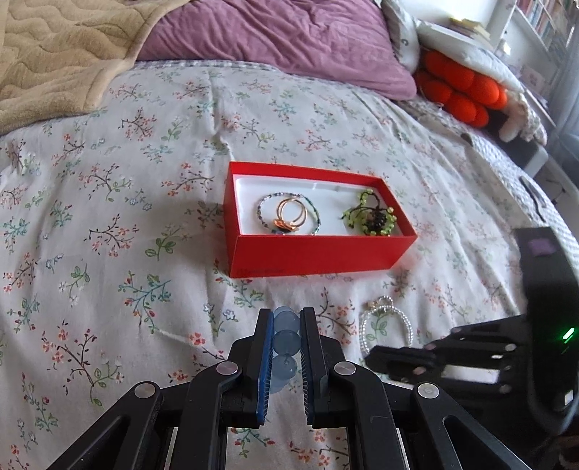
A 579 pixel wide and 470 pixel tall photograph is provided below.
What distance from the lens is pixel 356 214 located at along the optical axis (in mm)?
272

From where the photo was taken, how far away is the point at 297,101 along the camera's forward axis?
1.363ft

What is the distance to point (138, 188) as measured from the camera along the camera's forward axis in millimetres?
252

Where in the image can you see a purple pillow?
[290,40]

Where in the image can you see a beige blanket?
[54, 54]

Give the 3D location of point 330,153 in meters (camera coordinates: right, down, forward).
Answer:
(0.062, -0.137, 0.389)

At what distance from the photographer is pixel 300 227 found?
23.8 centimetres

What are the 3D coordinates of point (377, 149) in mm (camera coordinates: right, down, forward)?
(159, -170, 442)

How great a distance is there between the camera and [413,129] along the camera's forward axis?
1.641ft

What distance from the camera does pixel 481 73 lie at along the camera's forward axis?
589 millimetres

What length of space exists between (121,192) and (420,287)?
0.348 metres

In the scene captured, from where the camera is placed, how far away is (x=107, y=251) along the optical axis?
19.9cm

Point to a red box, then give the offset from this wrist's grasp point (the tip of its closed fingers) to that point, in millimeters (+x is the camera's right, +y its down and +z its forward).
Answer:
(311,250), offset (18, -29, 88)

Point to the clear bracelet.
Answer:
[385,325]

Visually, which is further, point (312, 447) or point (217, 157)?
point (217, 157)

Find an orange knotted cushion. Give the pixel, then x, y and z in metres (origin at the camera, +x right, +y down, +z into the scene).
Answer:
(463, 86), at (0.608, -0.550, 0.665)

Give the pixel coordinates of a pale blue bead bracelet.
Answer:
(287, 342)

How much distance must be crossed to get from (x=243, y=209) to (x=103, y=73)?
0.379 m

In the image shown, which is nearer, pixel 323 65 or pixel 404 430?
pixel 404 430

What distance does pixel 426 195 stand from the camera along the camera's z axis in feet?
1.316

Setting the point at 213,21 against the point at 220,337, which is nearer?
the point at 220,337

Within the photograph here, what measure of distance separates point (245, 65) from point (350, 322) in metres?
0.527

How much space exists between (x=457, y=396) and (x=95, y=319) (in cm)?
25.7
